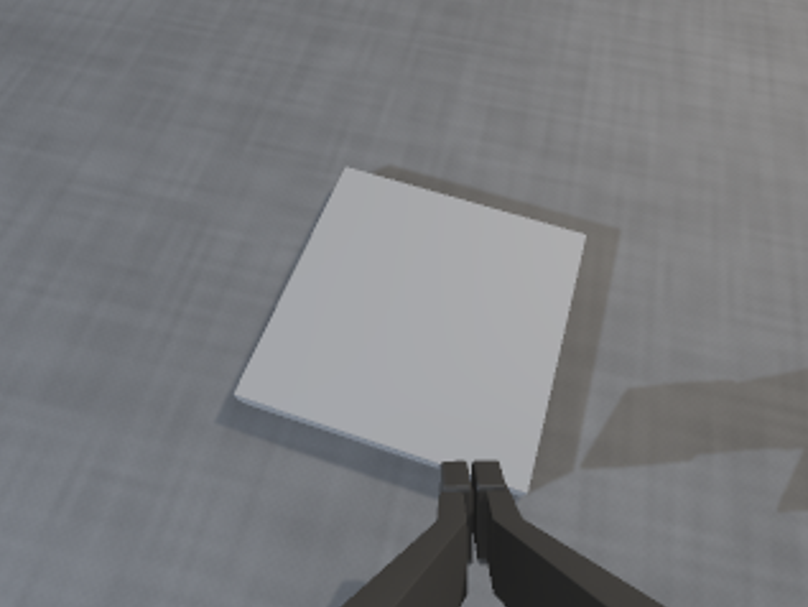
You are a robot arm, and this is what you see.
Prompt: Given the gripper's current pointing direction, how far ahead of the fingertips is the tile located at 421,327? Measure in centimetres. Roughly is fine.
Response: 5 cm.

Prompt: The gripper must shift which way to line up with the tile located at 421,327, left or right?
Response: Left.

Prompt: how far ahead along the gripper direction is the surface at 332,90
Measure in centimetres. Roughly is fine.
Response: 12 cm.

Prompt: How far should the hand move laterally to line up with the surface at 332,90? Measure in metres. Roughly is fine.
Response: 0.05 m left.

